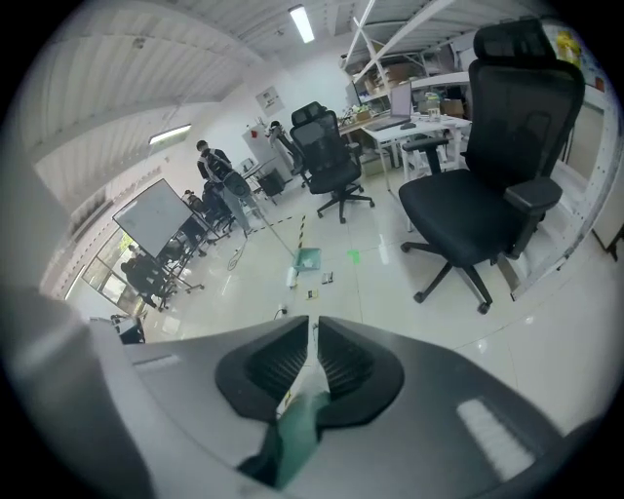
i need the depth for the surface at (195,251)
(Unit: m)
The surface at (195,251) sits about 3.31 m away.

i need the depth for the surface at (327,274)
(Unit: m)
The surface at (327,274) sits about 1.19 m away.

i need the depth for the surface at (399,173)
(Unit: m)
The surface at (399,173) sits about 1.70 m away.

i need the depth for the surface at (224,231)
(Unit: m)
The surface at (224,231) sits about 3.21 m away.

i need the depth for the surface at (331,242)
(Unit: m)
The surface at (331,242) sits about 1.42 m away.

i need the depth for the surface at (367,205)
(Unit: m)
The surface at (367,205) sits about 1.56 m away.

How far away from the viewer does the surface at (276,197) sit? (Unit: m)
The surface at (276,197) sits about 3.14 m away.

